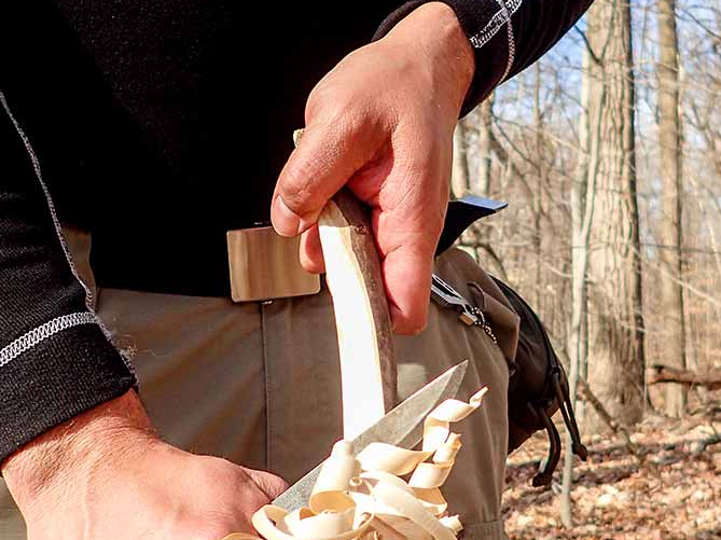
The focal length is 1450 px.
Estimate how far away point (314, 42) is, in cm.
81.5
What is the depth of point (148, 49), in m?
0.785
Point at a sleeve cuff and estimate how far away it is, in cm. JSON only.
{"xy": [42, 383], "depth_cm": 63.3}
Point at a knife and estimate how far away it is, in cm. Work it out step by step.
Pixel: (386, 430)
Endpoints: (276, 507), (468, 365)
Apparent span = sqrt((468 - 276)^2 + (507 - 365)^2) = 239 px
True span ≈ 10.3 cm
Distance from the camera = focal length * true span / apparent span = 1450 * 10.3 / 239 = 62.5 cm
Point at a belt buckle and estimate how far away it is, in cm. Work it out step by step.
Pixel: (266, 266)
Endpoints: (226, 245), (317, 292)
Apparent span = sqrt((317 - 226)^2 + (292 - 245)^2) = 102 px
True span ≈ 5.7 cm
Distance from the camera = focal length * true span / apparent span = 1450 * 5.7 / 102 = 81.0 cm
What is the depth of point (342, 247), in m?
0.684
